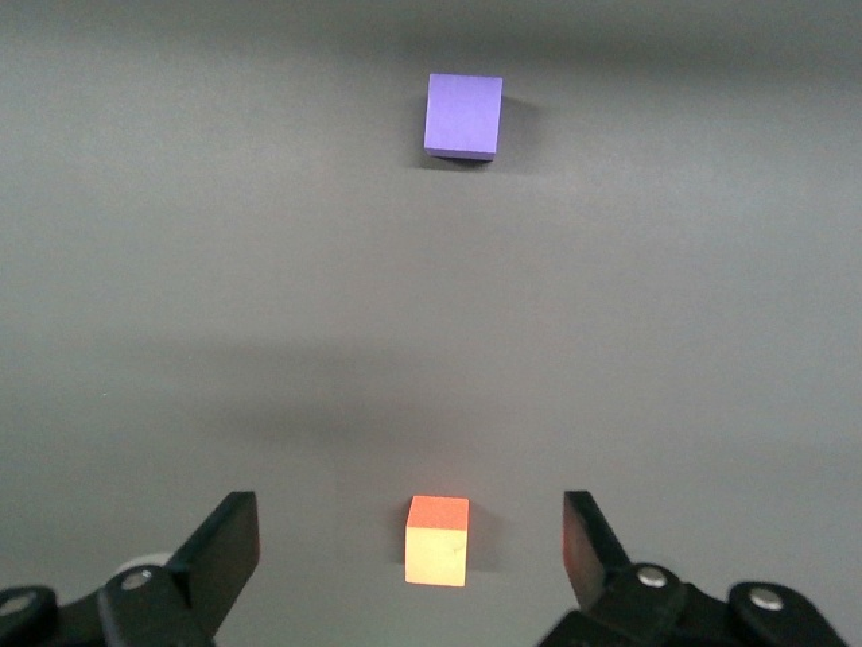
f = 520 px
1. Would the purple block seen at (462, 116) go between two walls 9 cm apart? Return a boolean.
True
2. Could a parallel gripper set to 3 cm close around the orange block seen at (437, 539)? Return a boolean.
False
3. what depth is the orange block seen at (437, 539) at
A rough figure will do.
Roughly 51 cm.
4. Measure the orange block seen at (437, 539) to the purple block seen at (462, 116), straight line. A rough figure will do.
Roughly 40 cm.
